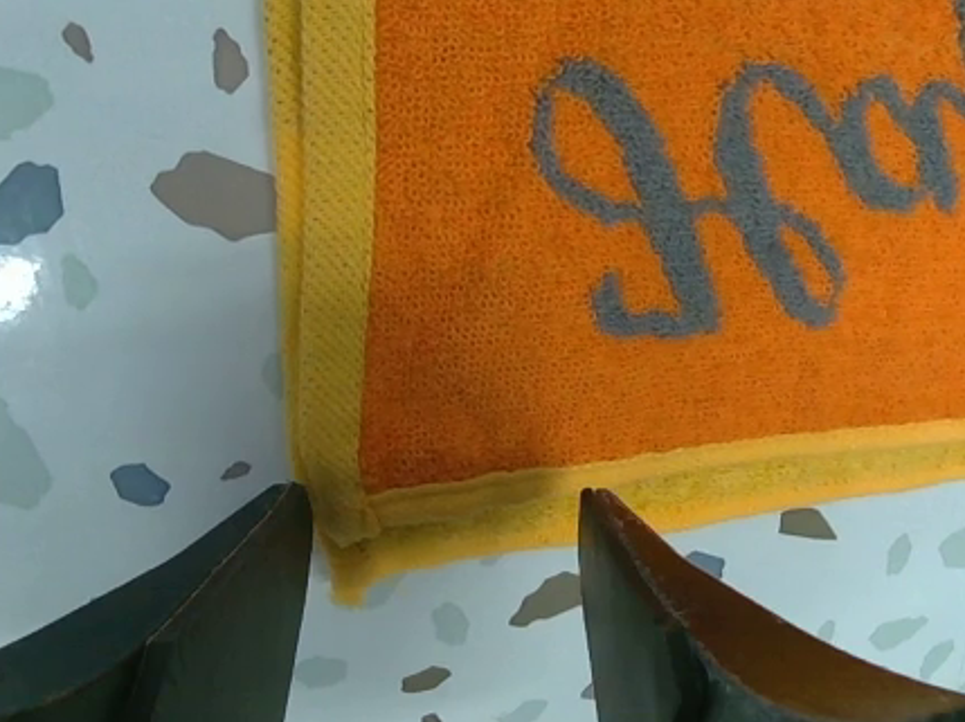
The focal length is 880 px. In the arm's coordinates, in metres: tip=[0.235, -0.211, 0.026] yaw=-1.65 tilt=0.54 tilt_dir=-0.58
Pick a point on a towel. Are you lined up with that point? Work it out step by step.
Towel: at (736, 160)
Where the gripper would land: (430, 484)
Offset right in the picture ≈ 0.055 m
Offset up in the picture ≈ 0.055 m
Picture right, in the arm's axes = (cos(yaw), sin(yaw)) = (cos(-1.65), sin(-1.65)) = (-0.079, -0.997)
Picture up, in the arm's axes = (-sin(yaw), cos(yaw)) = (0.997, -0.079)
Move = offset right × picture right + offset up × picture up = 0.055 × (-0.079, -0.997) + 0.055 × (0.997, -0.079) = (0.050, -0.059) m
New position = tip + move = (0.235, -0.211) + (0.050, -0.059) = (0.285, -0.270) m
Length of the move = √(0.050² + (-0.059)²) = 0.077 m
Lined up (within 0.02 m)? 0.077 ≥ 0.02, so no
